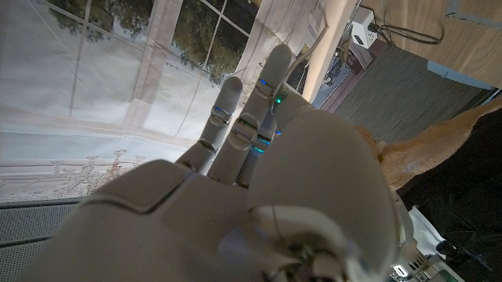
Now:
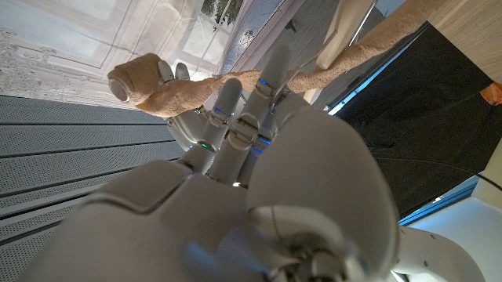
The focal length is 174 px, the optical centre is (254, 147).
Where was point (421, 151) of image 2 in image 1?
out of view
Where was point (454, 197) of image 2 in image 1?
out of view
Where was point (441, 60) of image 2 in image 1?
out of view
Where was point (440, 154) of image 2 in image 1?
out of view
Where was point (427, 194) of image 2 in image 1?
out of view
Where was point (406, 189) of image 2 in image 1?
out of view
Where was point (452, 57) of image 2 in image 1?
out of view
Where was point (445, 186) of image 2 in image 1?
out of view
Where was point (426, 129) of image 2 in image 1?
out of view
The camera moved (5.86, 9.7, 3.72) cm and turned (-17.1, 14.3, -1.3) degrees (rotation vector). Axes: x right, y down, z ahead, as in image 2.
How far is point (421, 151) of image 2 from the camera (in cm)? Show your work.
Same point in image 1: out of view, so can't triangulate
Estimated depth ≈ 107.2 cm
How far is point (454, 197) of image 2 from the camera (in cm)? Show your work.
Same point in image 1: out of view, so can't triangulate
Estimated depth ≈ 118.8 cm
